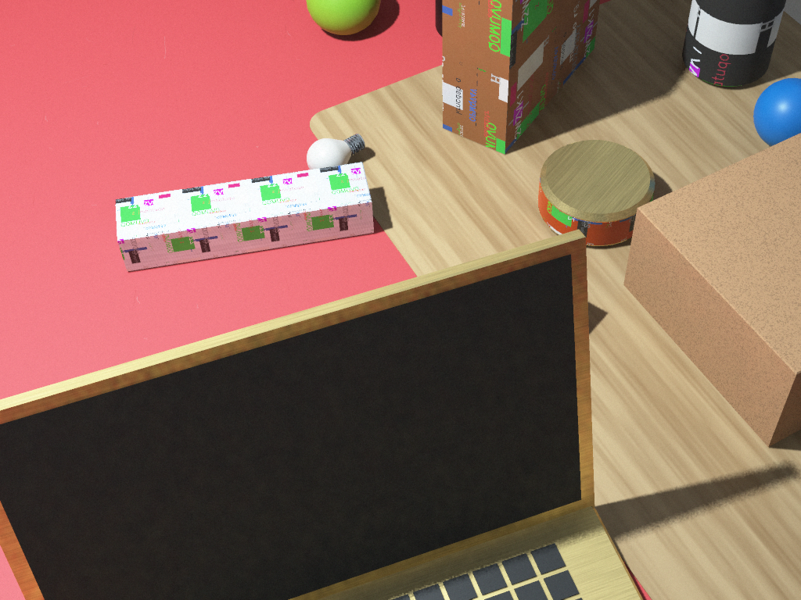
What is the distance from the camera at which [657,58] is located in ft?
3.400

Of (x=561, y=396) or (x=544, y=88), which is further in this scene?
(x=544, y=88)

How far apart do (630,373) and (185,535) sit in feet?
1.092

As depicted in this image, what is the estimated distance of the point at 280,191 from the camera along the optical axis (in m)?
0.901

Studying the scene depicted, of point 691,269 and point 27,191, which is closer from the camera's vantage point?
point 691,269

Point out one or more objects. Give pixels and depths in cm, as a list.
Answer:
- can (594,191): 89.3 cm
- box (243,216): 88.6 cm

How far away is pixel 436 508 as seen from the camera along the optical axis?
28.00 inches

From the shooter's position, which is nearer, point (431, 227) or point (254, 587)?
point (254, 587)

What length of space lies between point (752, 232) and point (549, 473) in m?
0.218

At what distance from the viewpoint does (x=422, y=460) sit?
0.686 m

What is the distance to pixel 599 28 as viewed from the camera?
1.064m

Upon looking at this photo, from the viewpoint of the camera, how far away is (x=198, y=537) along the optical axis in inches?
26.11

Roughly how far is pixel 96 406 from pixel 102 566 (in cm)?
10.8

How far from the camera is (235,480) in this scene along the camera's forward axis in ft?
2.131

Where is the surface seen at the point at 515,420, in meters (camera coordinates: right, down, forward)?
(0.066, 0.069, 0.693)

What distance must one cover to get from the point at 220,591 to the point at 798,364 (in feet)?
1.204

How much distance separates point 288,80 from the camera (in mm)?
1034

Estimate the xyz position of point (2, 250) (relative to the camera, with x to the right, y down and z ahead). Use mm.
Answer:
(-302, -38, 922)
